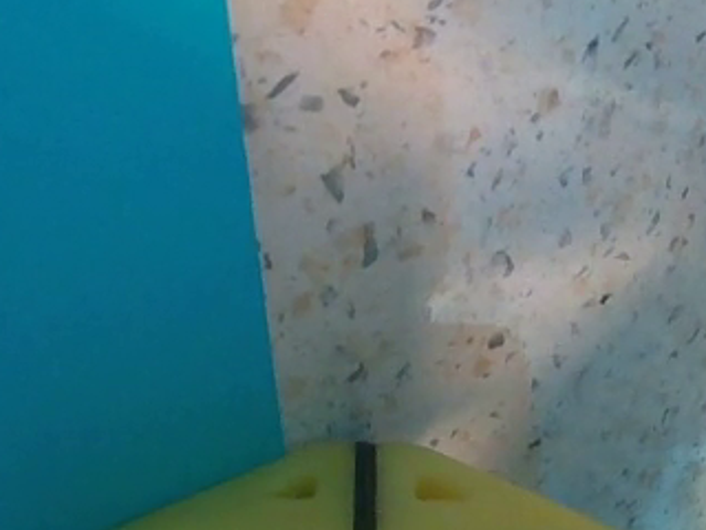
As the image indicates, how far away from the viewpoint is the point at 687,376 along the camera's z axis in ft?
0.472

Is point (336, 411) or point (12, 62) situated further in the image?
point (336, 411)

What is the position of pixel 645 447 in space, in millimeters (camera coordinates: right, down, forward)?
(48, 29, 143)

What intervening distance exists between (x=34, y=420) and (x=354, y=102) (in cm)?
3.8

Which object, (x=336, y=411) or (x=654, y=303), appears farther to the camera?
(x=654, y=303)

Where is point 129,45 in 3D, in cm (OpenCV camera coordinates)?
(-1.6, -1.6, 5.9)

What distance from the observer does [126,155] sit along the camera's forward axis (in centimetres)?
6.2

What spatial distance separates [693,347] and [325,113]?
3.60 inches

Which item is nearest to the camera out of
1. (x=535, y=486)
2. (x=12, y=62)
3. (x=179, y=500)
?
(x=12, y=62)

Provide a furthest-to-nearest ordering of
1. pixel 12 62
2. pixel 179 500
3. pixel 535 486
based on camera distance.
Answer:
pixel 535 486
pixel 179 500
pixel 12 62

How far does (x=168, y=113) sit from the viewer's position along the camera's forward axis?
63mm

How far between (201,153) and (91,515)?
0.030 m

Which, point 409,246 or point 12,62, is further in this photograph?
point 409,246

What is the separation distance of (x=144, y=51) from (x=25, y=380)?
25mm

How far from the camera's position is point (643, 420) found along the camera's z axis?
0.457 feet

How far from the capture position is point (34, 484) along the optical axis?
6.7cm

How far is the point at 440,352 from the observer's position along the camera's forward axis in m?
0.100

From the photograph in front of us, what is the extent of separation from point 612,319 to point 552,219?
25 mm

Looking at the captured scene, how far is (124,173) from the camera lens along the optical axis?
63 mm

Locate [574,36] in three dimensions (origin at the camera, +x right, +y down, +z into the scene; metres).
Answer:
(0.025, -0.026, 0.095)

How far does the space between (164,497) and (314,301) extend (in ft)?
0.073

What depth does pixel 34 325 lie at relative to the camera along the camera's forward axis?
0.203ft

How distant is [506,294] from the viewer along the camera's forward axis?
10.4 cm
